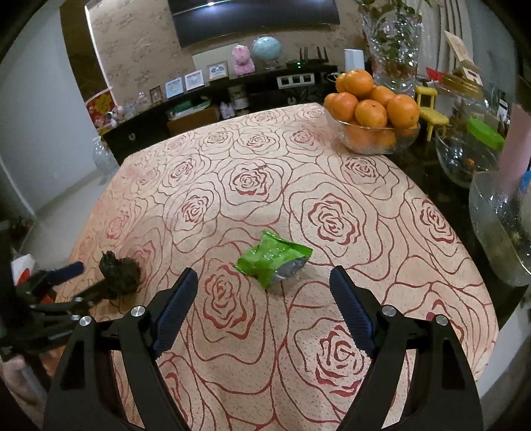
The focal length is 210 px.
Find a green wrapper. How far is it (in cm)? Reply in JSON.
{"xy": [275, 259], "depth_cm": 18.3}
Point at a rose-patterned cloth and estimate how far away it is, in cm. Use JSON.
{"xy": [255, 358], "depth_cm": 14.4}
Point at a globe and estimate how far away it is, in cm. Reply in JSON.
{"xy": [266, 48], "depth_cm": 97.2}
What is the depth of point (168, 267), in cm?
22.7
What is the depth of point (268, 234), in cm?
21.5
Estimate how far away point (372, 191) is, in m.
0.249
